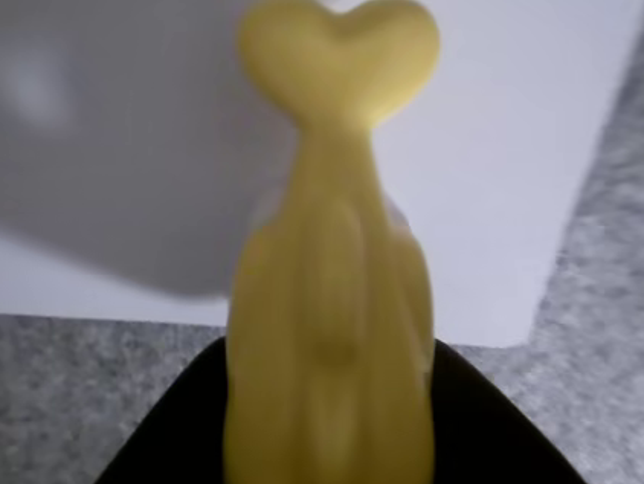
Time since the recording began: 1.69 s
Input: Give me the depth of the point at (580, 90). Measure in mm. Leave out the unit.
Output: 151
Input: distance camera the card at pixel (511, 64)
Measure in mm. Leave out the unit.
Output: 147
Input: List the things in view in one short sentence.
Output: There is a yellow object with a heart-shaped end, a white sheet, a speckled grey surface and dark gripper parts.
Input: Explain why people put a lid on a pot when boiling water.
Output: A lid traps heat so the water boils faster.
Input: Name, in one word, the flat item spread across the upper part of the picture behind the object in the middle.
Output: Paper
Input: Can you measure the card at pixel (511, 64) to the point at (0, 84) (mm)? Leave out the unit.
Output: 144
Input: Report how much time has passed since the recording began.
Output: 1.69 s have passed since the recording began.
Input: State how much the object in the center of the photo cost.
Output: Can't tell from the photo.
